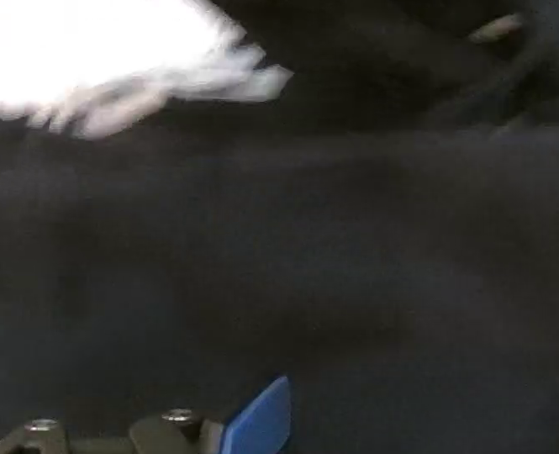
Measured from the camera, the spot at pixel <178, 30> is 381 mm away.
Along the camera's viewing axis, the spot at pixel <71, 68> is 407 mm out.
The spot at pixel <46, 56> lies at roughly 435 mm from the camera.
Measured from the camera, the spot at pixel <159, 18> is 400 mm away.
The camera is separated from the spot at pixel <54, 95> by 395 mm.
In camera coordinates, the spot at pixel <115, 29> has a depth of 416 mm.
